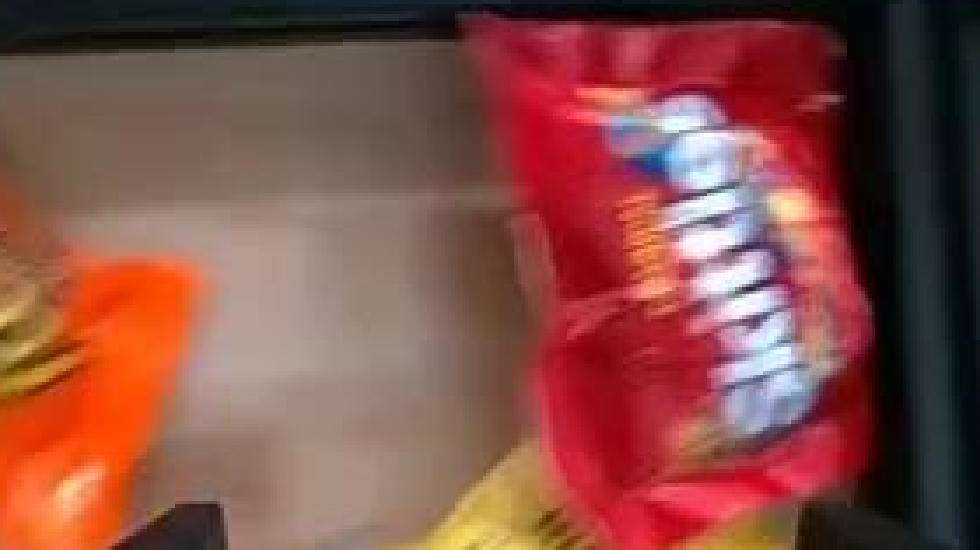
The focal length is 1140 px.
If the robot turned its wrist camera as little as possible so that the red candy packet seen at column 666, row 124 just slipped out of view, would it turn left or right?
left
If this picture were projected onto a translucent screen, which side would the red candy packet seen at column 666, row 124 be on for someone watching from behind it: right or left?
left
